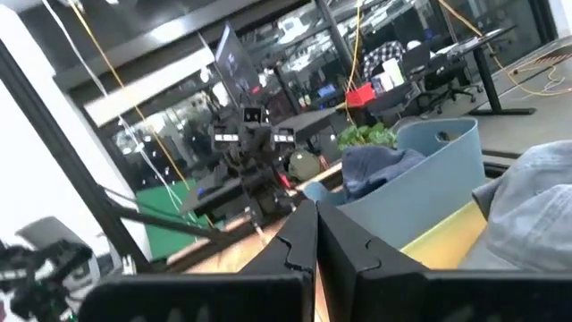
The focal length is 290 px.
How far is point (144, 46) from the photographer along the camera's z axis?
3.619 meters

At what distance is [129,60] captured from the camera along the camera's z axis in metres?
3.567

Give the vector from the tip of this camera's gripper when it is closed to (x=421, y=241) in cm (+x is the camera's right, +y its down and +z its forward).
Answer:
(13.9, 7.4, 22.5)

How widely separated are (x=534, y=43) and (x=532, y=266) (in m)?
5.575

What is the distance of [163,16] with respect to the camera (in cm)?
369.1

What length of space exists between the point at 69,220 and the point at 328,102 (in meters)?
3.229

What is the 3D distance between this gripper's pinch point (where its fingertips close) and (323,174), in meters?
0.859

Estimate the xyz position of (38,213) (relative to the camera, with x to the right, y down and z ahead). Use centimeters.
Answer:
(-211.1, 42.9, 238.2)

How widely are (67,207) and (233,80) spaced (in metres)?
2.235

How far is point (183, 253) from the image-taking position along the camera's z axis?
2.695ft

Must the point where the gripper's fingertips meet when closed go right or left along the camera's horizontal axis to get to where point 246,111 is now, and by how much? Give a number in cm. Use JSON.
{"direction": "left", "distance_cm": 11.1}

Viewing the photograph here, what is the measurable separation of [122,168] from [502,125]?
4.184 metres

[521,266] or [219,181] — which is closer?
[521,266]

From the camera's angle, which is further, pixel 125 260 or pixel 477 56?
pixel 477 56

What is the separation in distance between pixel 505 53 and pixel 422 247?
5.227 metres

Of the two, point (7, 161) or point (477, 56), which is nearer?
point (7, 161)

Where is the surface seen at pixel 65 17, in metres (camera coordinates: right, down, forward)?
(-2.650, -1.685, 3.345)

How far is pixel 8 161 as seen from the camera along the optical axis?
2.354 meters

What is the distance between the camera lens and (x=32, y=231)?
222.0 cm

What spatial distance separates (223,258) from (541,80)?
3974 millimetres

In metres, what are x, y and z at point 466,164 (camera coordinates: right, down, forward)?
(0.257, 0.004, 0.423)

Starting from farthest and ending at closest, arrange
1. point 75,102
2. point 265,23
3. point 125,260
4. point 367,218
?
point 265,23, point 75,102, point 125,260, point 367,218

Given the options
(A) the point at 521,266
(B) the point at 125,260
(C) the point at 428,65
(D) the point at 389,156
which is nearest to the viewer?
(A) the point at 521,266

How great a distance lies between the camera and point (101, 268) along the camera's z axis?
8.119 feet

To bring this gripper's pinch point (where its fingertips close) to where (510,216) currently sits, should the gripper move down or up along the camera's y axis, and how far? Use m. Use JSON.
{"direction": "down", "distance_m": 0.035}

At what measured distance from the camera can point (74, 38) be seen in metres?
3.373

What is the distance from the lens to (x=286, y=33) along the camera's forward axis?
13.433 feet
